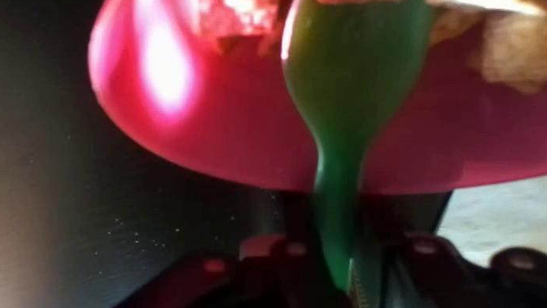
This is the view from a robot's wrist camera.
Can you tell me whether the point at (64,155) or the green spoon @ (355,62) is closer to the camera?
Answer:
the green spoon @ (355,62)
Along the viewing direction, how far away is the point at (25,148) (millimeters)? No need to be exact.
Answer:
207 mm
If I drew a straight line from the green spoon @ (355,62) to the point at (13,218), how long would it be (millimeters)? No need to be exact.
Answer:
185 mm
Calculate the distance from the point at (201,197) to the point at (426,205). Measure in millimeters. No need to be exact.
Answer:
98 mm
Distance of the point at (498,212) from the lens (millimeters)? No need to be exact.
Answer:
263 mm
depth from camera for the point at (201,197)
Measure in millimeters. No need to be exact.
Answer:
243 mm
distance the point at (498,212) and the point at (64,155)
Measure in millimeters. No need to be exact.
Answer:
186 mm
